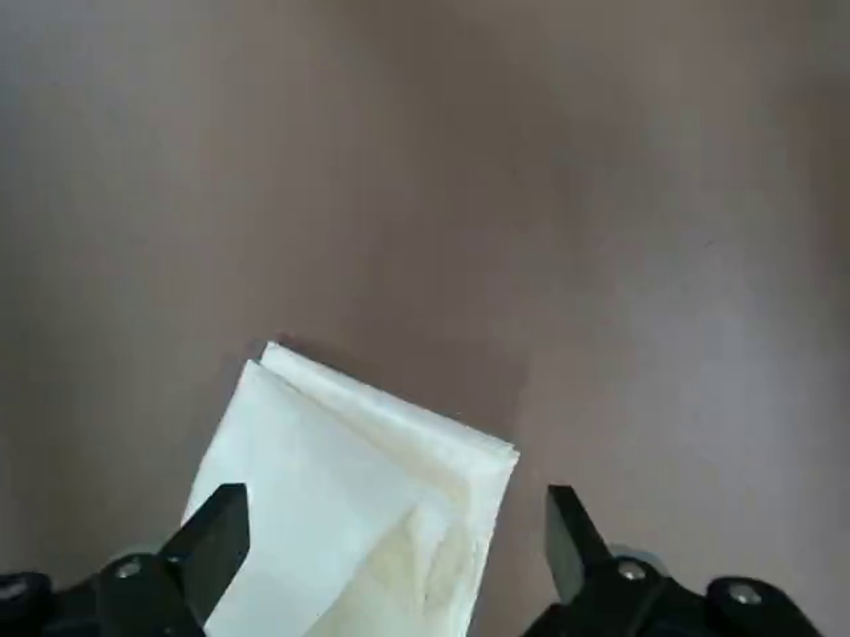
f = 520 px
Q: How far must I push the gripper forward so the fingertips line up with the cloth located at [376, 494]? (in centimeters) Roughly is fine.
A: 17 cm
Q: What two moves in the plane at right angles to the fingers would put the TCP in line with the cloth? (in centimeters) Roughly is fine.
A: left: 3 cm and down: 8 cm
